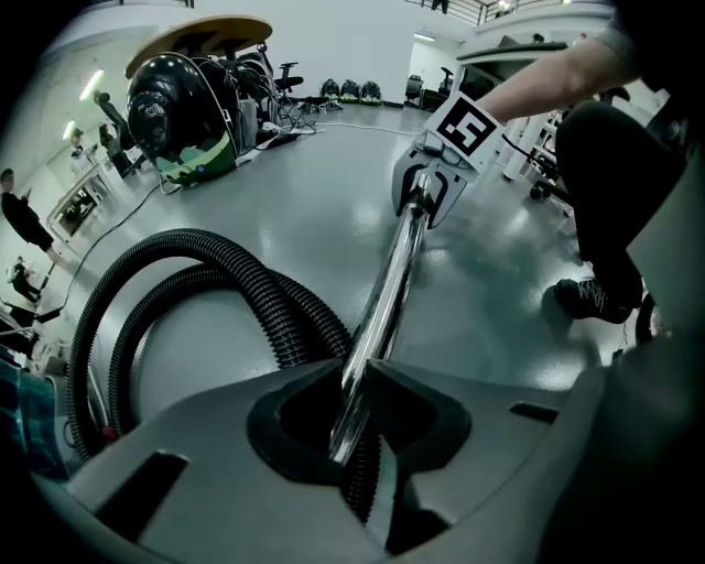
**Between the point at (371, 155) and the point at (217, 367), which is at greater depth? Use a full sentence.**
Looking at the point at (371, 155) and the point at (217, 367), the one further back is the point at (371, 155).

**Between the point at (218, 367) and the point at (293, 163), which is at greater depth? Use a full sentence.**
Looking at the point at (218, 367) and the point at (293, 163), the one further back is the point at (293, 163).

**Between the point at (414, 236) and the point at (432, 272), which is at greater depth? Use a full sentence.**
Looking at the point at (414, 236) and the point at (432, 272), the one further back is the point at (432, 272).

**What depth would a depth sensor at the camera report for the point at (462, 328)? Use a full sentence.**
The camera is separated from the point at (462, 328) by 21.6 cm.

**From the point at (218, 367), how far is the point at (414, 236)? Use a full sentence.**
Measured point to point, the point at (218, 367) and the point at (414, 236) are 29.9 cm apart.

